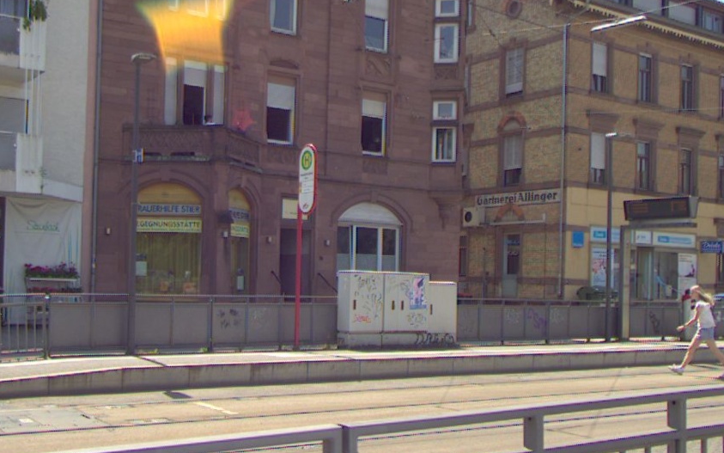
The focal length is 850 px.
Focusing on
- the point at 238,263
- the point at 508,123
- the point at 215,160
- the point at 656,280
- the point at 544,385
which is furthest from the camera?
the point at 656,280

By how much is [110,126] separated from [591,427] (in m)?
17.7

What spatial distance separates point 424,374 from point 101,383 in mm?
5128

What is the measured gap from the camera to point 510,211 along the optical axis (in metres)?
37.2

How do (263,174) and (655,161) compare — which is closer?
(263,174)

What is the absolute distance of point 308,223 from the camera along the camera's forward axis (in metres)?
27.5

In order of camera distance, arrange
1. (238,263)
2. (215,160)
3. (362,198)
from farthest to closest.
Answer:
(362,198), (238,263), (215,160)

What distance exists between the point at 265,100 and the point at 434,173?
6.47 metres

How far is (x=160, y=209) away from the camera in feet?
77.7

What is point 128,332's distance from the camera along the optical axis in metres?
13.3

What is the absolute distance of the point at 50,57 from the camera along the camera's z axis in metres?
22.4

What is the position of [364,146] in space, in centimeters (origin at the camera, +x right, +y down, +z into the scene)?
(3, -261, 2921)

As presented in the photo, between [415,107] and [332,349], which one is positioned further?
[415,107]

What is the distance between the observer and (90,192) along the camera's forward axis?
22810mm

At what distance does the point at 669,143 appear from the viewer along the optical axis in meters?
39.8

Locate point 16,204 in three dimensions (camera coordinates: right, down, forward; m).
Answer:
(-9.19, -0.59, 21.64)

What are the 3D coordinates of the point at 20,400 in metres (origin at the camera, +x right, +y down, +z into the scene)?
(-3.86, 1.88, 9.14)

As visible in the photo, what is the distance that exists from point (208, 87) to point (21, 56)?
6444mm

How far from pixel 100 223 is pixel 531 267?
63.7 ft

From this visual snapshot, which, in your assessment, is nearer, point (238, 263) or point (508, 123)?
point (238, 263)

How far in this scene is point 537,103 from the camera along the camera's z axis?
119ft

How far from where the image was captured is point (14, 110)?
21771 mm

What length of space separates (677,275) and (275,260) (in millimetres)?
20212
